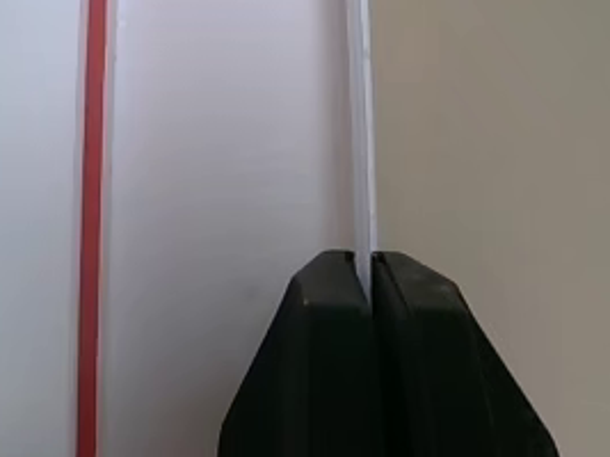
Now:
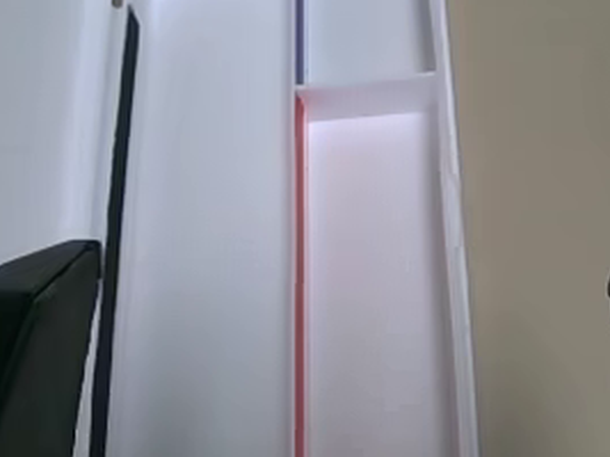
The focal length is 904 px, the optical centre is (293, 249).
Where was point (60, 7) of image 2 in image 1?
out of view
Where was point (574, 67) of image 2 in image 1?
out of view
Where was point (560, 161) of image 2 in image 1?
out of view
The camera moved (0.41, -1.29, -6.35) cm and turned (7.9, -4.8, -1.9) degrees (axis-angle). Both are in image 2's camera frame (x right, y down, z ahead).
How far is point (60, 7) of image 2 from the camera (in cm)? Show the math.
Match in image 1: out of view, so can't triangulate
Depth ≈ 23.6 cm
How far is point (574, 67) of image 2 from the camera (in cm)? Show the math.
Match in image 1: out of view, so can't triangulate
Depth ≈ 23.0 cm
